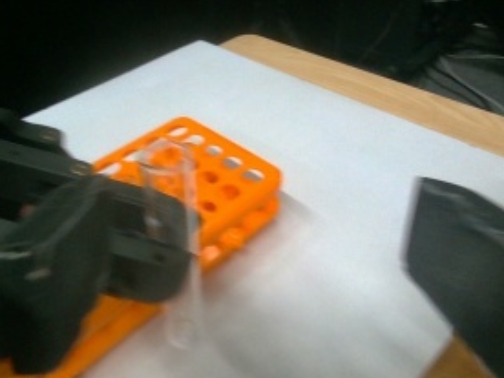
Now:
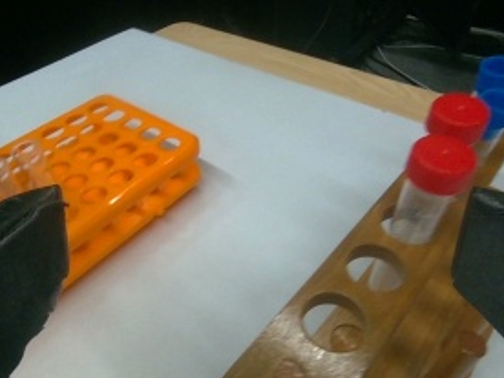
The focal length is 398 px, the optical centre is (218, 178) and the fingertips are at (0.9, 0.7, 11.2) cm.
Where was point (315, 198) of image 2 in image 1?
[399, 241]
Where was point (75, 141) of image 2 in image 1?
[155, 165]
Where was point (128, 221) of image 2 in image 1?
[206, 254]
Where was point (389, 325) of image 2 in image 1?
out of view
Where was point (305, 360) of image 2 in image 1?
out of view
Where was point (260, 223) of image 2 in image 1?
[341, 264]
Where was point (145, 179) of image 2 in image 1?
[229, 213]
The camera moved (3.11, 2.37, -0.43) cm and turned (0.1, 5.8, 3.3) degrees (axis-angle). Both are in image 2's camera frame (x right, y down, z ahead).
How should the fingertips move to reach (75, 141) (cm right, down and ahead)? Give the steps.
Match in image 1: (155, 165)
Lens distortion: small
Corrected for the turn = (155, 165) rotated by (-0.1, -5.8, -3.3) degrees = (112, 170)
Shift in x = 112 - 75 = 37 px
Pixels from centre = 112 - 218 = -106 px
Depth = (focal length * move right - pixels from centre * move ahead) / shift = (398 * 3.11 - (-106) * (-0.43)) / 37 = (1237.78 - 45.58) / 37 = 1192.2 / 37 = 32.2 cm
Right of the camera = (x - centre x) * depth / focal length = (75 - 218) * 32.2 / 398 = -11.6 cm
Down from the camera = (y - centre y) * depth / focal length = (141 - 178) * 32.2 / 398 = -3.0 cm
Offset = (right, down, depth) - fingertips = (-11.6, -3.0, 32.2) - (0.9, 0.7, 11.2) = (-12.5, -3.7, 21.0) cm
Would closing now pinch that exact spot? no
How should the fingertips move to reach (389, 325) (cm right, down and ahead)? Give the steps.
Match in image 1: out of view, so can't triangulate
Depth by eye: about 13.9 cm
Right of the camera = (x - centre x) * depth / focal length = (389 - 218) * 13.9 / 398 = 6.0 cm
Down from the camera = (y - centre y) * depth / focal length = (325 - 178) * 13.9 / 398 = 5.1 cm
Offset = (right, down, depth) - fingertips = (6.0, 5.1, 13.9) - (0.9, 0.7, 11.2) = (5.1, 4.4, 2.7) cm
Would closing now pinch that exact spot? no
